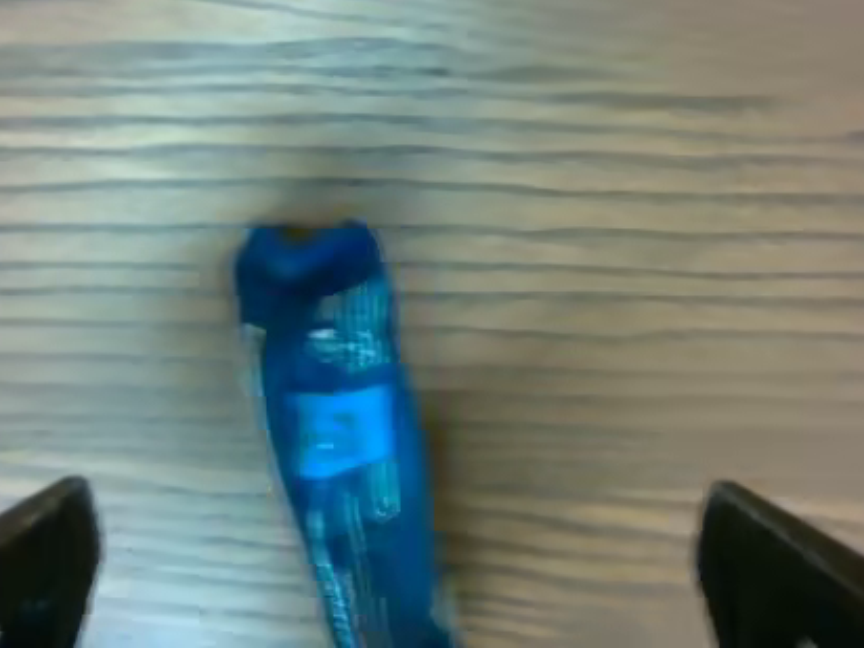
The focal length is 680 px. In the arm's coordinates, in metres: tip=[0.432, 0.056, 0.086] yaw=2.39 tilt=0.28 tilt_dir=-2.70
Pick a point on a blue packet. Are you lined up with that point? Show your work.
Blue packet: at (332, 393)
Spot straight below the gripper: (366, 379)
Error right in the picture ~ -0.008 m
Error up in the picture ~ -0.003 m
Picture right, in the arm's axes = (cos(yaw), sin(yaw)) = (cos(2.39), sin(2.39)) = (-0.731, 0.683)
Picture up, in the arm's axes = (-sin(yaw), cos(yaw)) = (-0.683, -0.731)
Move = error right * picture right + error up * picture up = -0.008 * (-0.731, 0.683) + (-0.003) * (-0.683, -0.731) = (0.008, -0.003) m
Goal = tip + move = (0.432, 0.056) + (0.008, -0.003) = (0.440, 0.053) m
Distance to move = sqrt(0.008**2 + (-0.003)**2) = 0.009 m
Lined up (within 0.02 m)? 0.009 < 0.02, so yes
